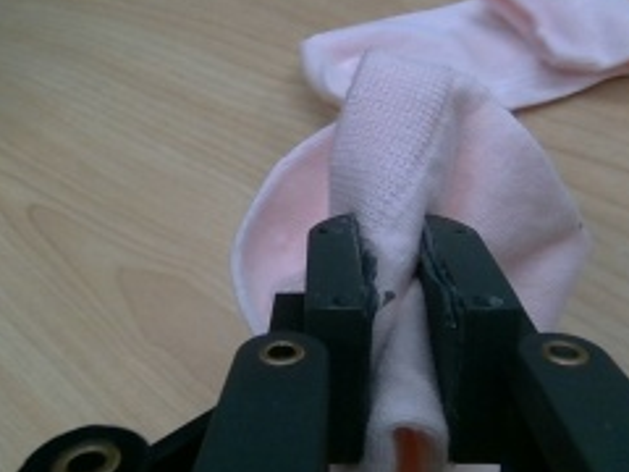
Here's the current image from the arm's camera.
Depth check: which is nearer the camera, the spot at (423, 140) or the spot at (19, 137)?
The spot at (423, 140).
Estimate how far from the lens the spot at (604, 232) is. Measure in centimeters.
17.9 cm.
the depth at the spot at (554, 423)? Measure in centimeters.
6.0 cm.
So how much further back is the spot at (169, 135) than the spot at (572, 368), then? Measure in centimeters.
18.2 cm.
How far back from the lens is the spot at (161, 308)? Measure in centimeters.
19.6 cm.
distance the spot at (169, 135) and the spot at (572, 368)
Measure in centimeters.
21.3 cm.
Could you work out the distance between the spot at (161, 308) and the spot at (19, 137)? Measure in centimeters.
13.1 cm.
